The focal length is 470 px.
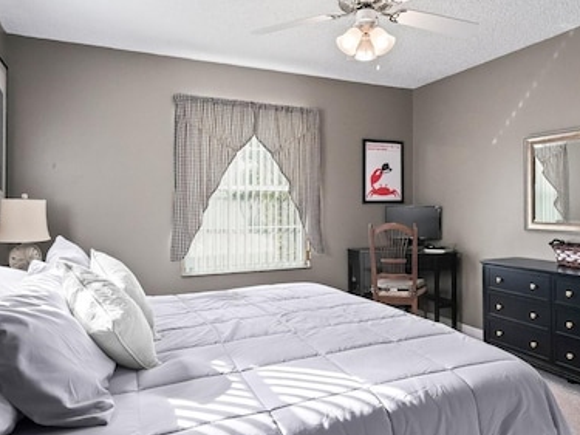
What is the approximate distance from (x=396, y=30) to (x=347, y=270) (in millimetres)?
2482

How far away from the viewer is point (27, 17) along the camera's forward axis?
11.3ft

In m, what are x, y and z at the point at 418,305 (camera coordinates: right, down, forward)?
(1.25, 0.85, 4.52)

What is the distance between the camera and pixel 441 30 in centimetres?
275

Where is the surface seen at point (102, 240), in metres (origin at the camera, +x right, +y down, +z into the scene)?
(-1.56, 0.19, 4.06)

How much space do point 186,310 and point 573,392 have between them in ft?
8.72

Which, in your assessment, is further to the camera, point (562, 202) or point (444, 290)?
point (444, 290)

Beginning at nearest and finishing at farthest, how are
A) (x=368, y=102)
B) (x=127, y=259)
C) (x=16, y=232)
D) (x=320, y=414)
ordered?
1. (x=320, y=414)
2. (x=16, y=232)
3. (x=127, y=259)
4. (x=368, y=102)

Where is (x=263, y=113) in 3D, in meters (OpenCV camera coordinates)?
(-0.24, -1.01, 4.60)

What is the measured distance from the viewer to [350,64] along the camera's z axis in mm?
4415

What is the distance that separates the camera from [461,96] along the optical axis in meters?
4.60

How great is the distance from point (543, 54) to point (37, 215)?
4.05m

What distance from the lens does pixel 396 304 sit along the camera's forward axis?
4.35 metres

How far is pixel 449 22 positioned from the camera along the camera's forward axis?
2.68m

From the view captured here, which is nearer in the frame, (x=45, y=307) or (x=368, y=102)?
(x=45, y=307)

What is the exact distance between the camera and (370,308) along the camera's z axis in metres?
2.63

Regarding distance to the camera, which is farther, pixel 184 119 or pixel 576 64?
pixel 184 119

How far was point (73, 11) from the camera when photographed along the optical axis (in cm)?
331

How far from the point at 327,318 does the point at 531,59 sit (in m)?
2.96

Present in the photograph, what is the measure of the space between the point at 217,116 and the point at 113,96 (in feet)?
2.92

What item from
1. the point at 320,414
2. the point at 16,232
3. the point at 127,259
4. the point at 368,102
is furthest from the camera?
the point at 368,102

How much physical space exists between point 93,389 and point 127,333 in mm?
319

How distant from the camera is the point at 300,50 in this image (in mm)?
4019
